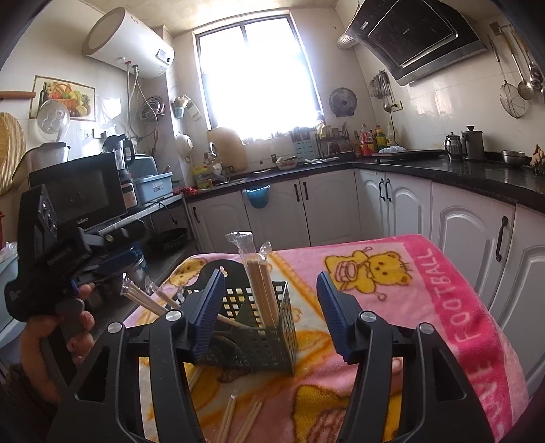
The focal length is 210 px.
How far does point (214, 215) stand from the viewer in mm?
1502

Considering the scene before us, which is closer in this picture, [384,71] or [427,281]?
[427,281]

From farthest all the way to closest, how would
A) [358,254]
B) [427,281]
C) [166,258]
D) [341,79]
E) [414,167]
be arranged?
[341,79] → [166,258] → [414,167] → [358,254] → [427,281]

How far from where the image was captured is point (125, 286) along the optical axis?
212 mm

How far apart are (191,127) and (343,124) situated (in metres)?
1.487

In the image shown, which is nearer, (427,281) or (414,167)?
(427,281)

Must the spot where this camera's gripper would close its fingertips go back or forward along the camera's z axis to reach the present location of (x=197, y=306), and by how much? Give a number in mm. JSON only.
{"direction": "back", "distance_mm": 44}

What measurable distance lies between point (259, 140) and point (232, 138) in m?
0.256

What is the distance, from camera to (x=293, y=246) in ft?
5.152

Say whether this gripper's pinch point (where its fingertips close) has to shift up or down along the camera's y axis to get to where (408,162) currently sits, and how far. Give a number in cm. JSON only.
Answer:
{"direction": "up", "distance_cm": 33.6}

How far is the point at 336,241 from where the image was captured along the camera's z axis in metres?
1.556

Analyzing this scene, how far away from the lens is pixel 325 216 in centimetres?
149.0

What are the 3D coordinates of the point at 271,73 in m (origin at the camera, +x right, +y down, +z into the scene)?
(0.013, -1.570, 1.766)

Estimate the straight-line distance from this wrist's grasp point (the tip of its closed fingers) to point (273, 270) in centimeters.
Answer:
42.3

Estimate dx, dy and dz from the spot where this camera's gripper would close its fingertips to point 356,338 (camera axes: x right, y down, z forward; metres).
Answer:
(0.031, 0.006, -0.064)

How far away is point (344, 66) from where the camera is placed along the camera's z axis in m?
1.599

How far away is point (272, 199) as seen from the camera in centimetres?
145.9

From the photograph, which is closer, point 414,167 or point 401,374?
point 401,374

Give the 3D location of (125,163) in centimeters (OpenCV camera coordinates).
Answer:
(-76.9, -32.4, 88.2)

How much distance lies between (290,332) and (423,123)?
5.199 feet

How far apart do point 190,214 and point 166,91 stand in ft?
3.894

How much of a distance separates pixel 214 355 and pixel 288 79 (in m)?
2.285

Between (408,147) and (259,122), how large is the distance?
140.9cm

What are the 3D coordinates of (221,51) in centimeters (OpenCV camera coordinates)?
(-55.7, -194.1, 170.4)

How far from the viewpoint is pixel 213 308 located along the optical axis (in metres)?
0.093

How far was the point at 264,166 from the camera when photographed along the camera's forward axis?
193.8cm

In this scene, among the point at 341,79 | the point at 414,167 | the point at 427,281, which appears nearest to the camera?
the point at 427,281
